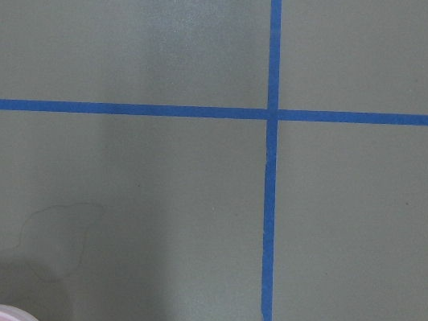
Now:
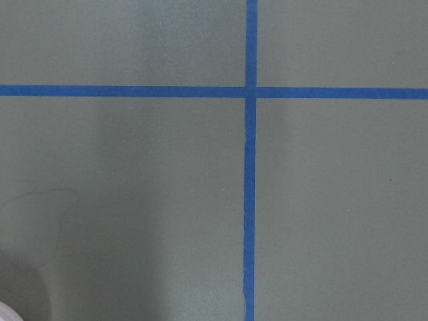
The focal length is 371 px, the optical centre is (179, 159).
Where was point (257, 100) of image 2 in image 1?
[279, 122]
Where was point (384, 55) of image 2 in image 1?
[403, 81]
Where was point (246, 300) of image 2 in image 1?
[263, 317]
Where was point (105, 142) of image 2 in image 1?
[130, 159]
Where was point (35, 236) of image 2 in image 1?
[60, 249]
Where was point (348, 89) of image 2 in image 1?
[367, 114]
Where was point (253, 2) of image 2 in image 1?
[276, 27]
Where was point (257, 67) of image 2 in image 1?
[279, 90]
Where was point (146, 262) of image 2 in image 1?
[166, 277]
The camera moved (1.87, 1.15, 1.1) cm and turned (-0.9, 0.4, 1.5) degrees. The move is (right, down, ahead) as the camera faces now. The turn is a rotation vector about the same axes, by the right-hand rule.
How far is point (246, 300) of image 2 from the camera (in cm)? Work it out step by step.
In image 1: (263, 317)
Lens distortion: small
Corrected for the turn = (263, 317) rotated by (0.9, -0.4, -1.5) degrees = (264, 308)
Shift in x = 264 - 246 = 18 px
Pixels from centre = 264 - 179 = 85 px
Depth = (focal length * move right - pixels from centre * move ahead) / shift = (371 * 1.87 - 85 * 1.1) / 18 = (693.77 - 93.5) / 18 = 600.27 / 18 = 33.3 cm
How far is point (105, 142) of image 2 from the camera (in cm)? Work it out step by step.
In image 1: (130, 159)
Lens distortion: small
Corrected for the turn = (130, 159) rotated by (0.9, -0.4, -1.5) degrees = (127, 154)
Shift in x = 127 - 105 = 22 px
Pixels from centre = 127 - 179 = -52 px
Depth = (focal length * move right - pixels from centre * move ahead) / shift = (371 * 1.87 - (-52) * 1.1) / 22 = (693.77 - (-57.2)) / 22 = 750.97 / 22 = 34.1 cm
